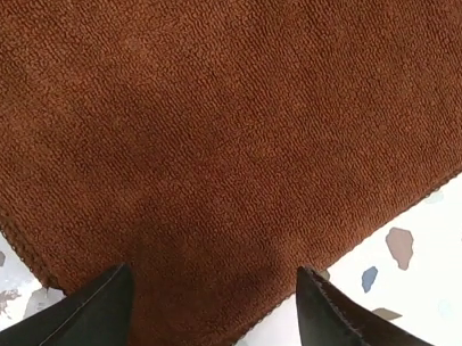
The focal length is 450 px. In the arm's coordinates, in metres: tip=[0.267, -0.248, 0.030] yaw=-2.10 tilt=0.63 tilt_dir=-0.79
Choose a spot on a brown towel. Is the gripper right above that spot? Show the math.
Brown towel: at (203, 106)
Spot straight below the gripper: (207, 260)
Offset right in the image ≈ -0.001 m
Offset up in the image ≈ 0.055 m
Image right, in the arm's axes = (cos(yaw), sin(yaw)) = (cos(-2.10), sin(-2.10)) = (-0.505, -0.863)
Image up, in the arm's axes = (-sin(yaw), cos(yaw)) = (0.863, -0.505)
Move = offset right * image right + offset up * image up = -0.001 * (-0.505, -0.863) + 0.055 * (0.863, -0.505) = (0.048, -0.027) m
Target = tip + move = (0.267, -0.248) + (0.048, -0.027) = (0.315, -0.275) m
Distance to move = sqrt(0.048^2 + (-0.027)^2) = 0.055 m
Lined up (within 0.02 m)? 0.055 >= 0.02, so no
